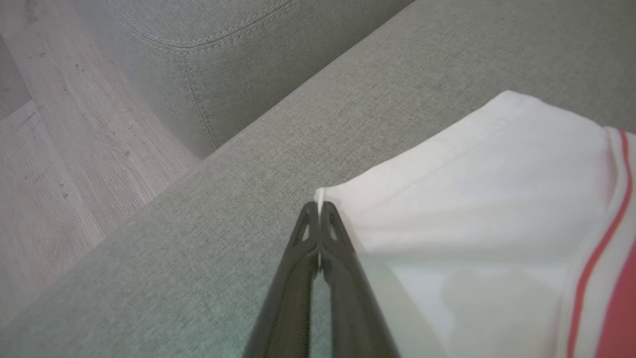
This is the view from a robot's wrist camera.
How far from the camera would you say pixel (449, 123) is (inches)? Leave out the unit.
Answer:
5.4
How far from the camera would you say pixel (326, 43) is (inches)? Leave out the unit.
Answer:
10.6
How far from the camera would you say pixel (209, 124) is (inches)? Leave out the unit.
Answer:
10.4
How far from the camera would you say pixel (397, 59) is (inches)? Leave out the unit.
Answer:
6.5
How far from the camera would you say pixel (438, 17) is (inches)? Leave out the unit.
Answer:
7.0
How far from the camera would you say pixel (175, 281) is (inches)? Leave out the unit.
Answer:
4.9
